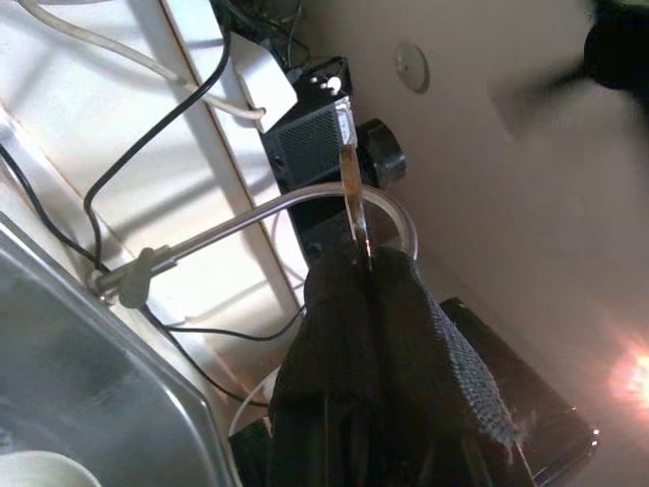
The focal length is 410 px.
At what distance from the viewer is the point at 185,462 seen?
50.8 centimetres

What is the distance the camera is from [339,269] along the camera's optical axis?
88 millimetres

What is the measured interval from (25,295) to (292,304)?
43.4cm

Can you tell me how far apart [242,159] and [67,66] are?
18.4 cm

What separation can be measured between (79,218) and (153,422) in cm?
26.4

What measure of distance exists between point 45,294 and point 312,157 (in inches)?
15.53

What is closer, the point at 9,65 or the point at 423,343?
the point at 423,343

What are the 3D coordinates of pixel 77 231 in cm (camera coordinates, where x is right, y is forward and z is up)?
(-26.3, 43.1, 1.7)

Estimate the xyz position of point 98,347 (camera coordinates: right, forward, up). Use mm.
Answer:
(-241, 432, -104)

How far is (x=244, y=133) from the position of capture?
45.3cm

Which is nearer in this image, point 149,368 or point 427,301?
point 427,301

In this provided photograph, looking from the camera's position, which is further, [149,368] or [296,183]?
[296,183]

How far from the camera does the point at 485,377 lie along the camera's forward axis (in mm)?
63

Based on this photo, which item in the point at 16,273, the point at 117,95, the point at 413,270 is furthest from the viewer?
the point at 117,95

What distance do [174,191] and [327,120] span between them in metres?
0.253

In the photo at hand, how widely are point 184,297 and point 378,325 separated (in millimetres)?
572

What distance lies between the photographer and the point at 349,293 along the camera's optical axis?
0.079 meters

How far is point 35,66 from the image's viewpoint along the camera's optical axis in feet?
1.145

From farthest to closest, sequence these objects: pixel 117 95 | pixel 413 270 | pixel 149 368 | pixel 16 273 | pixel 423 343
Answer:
pixel 149 368 > pixel 117 95 > pixel 16 273 > pixel 413 270 > pixel 423 343

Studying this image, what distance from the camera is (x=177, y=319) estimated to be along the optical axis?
0.602 metres

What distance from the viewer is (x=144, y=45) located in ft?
1.227

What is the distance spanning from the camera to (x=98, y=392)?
0.465m

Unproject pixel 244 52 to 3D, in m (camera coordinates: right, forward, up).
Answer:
(-0.079, 0.388, 0.186)
